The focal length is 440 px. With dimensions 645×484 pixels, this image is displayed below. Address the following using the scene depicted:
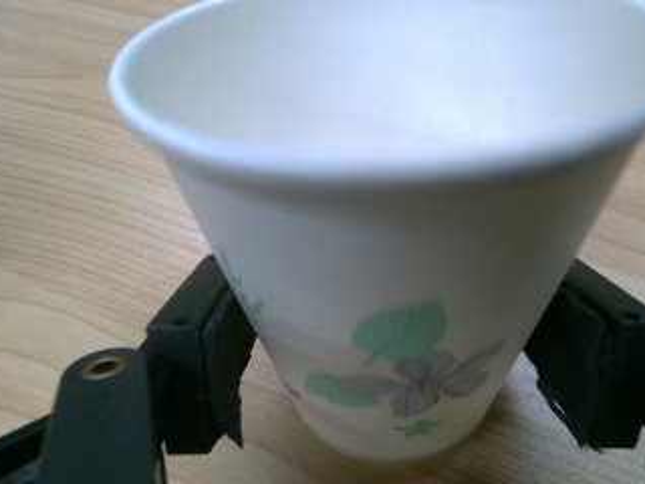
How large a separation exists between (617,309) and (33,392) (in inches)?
5.78

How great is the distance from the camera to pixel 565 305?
76mm

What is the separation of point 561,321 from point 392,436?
37 mm

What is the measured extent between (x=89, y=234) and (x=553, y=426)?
0.16 m

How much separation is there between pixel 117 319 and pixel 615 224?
0.16 meters

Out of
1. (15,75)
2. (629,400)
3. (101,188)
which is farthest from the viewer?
(15,75)

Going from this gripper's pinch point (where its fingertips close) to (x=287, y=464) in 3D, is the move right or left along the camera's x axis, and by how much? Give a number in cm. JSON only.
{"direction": "left", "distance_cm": 2.4}

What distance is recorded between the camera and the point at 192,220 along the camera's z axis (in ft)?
0.52

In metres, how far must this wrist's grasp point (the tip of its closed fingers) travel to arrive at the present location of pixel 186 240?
0.07

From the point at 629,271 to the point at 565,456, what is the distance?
5.8 cm

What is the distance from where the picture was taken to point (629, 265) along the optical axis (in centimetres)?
12.3

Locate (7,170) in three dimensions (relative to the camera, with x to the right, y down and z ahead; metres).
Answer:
(-0.131, -0.030, 0.188)

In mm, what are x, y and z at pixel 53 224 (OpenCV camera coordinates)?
(-99, -6, 166)

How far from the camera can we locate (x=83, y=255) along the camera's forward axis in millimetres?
156

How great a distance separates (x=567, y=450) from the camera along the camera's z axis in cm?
9.9

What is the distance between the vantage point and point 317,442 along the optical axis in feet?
0.36

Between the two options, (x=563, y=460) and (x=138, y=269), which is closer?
(x=563, y=460)

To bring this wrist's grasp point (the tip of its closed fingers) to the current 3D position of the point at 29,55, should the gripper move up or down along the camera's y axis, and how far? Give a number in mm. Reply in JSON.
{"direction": "up", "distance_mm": 108}

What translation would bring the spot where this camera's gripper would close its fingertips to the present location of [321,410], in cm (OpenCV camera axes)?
(-1.5, 2.1, -3.6)

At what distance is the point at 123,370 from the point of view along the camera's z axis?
0.213 ft

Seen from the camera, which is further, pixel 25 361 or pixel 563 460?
pixel 25 361

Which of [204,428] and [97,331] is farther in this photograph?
[97,331]

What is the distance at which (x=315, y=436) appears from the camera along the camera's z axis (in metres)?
0.11

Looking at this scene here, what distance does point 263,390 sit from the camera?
0.390ft

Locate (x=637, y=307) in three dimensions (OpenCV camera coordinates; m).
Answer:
(0.050, 0.010, 0.066)

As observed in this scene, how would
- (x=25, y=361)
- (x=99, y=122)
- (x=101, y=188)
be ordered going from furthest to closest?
(x=99, y=122)
(x=101, y=188)
(x=25, y=361)

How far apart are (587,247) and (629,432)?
0.07m
